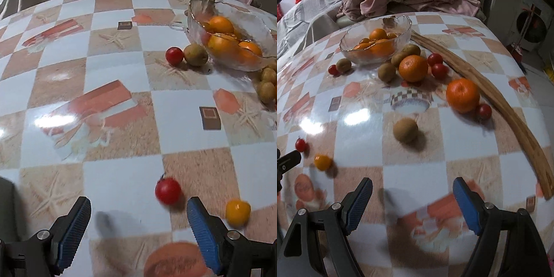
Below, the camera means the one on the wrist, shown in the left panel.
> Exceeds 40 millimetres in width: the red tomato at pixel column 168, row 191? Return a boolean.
false
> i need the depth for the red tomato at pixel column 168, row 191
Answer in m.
about 0.124 metres
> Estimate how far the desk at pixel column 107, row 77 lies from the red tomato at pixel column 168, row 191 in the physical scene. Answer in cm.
about 12.8 centimetres
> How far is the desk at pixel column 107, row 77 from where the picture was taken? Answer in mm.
about 172 millimetres
